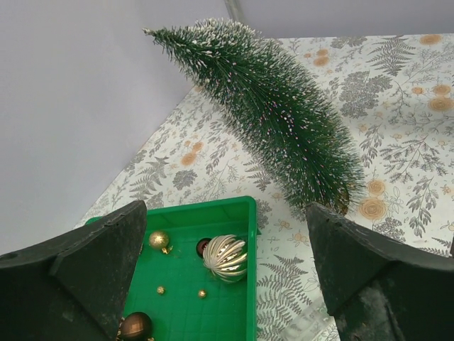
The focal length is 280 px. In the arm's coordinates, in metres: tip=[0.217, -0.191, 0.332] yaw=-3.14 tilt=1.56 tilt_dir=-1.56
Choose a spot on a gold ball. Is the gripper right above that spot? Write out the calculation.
Gold ball: at (158, 241)
Where the gripper would land: (308, 327)
Offset right in the picture ≈ -0.246 m
Offset up in the picture ≈ 0.153 m
Picture right, in the arm's axes = (cos(yaw), sin(yaw)) = (cos(-3.14), sin(-3.14)) = (-1.000, -0.002)
Picture up, in the arm's axes = (-sin(yaw), cos(yaw)) = (0.002, -1.000)
Move = offset right × picture right + offset up × picture up = -0.246 × (-1.000, -0.002) + 0.153 × (0.002, -1.000) = (0.246, -0.153) m
Target = tip + move = (0.217, -0.191) + (0.246, -0.153) = (0.463, -0.344) m
Distance to move = √(0.246² + (-0.153)²) = 0.290 m
Lined up (within 0.02 m)? 0.290 ≥ 0.02, so no
